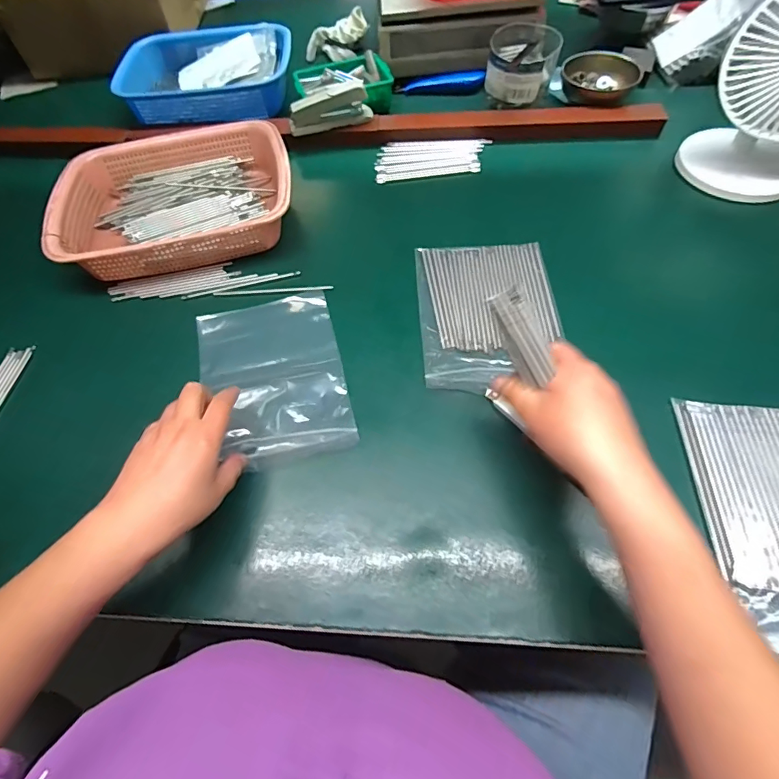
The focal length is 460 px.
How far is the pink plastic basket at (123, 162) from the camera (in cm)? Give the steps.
Edge pixels: (41, 228), (290, 179)
Physical span ≈ 33.8 cm
Apparent span = sqrt((290 - 41)^2 + (228 - 179)^2) = 254 px
Distance from the camera = focal length * physical span / apparent span = 460 * 33.8 / 254 = 61.2 cm
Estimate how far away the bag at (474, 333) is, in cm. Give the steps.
Edge pixels: (482, 246), (482, 394)
Physical span ≈ 16.4 cm
Apparent span = 394 - 246 = 148 px
Distance from the camera = focal length * physical span / apparent span = 460 * 16.4 / 148 = 51.0 cm
